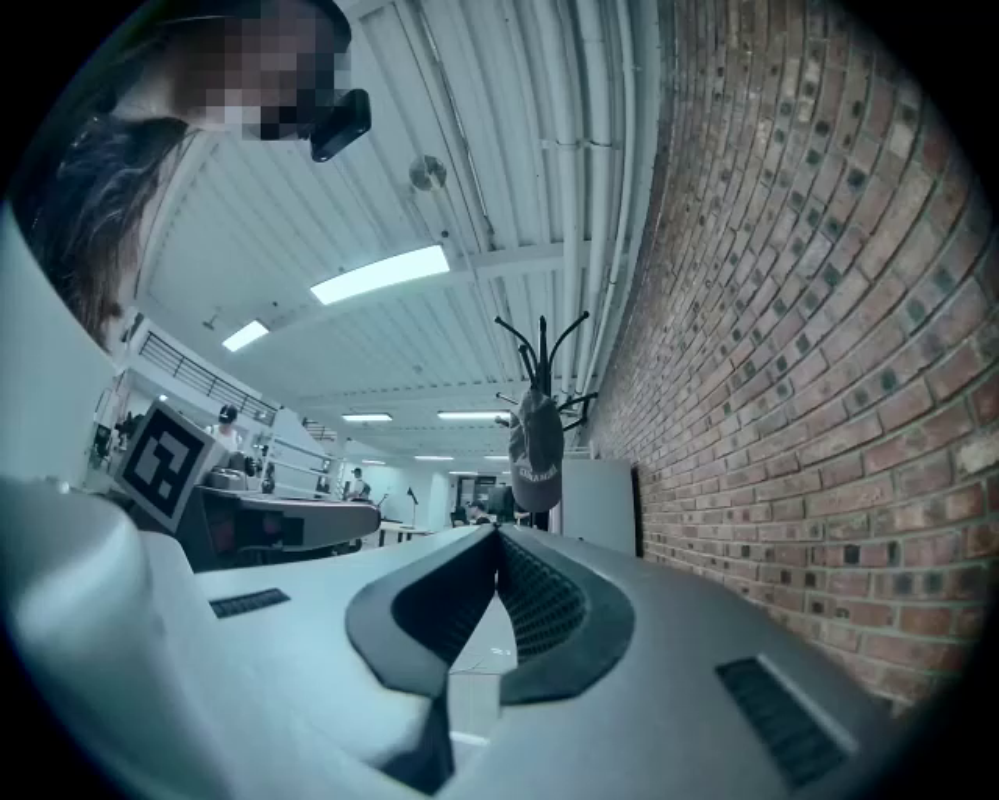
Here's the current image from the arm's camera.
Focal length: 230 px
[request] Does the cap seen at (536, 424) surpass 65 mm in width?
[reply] Yes
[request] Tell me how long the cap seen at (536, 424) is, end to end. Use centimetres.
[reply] Judging from the image, the cap seen at (536, 424) is about 29.5 cm long.
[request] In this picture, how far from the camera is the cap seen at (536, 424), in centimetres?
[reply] Seen from the camera, the cap seen at (536, 424) lies at a depth of 49.8 cm.
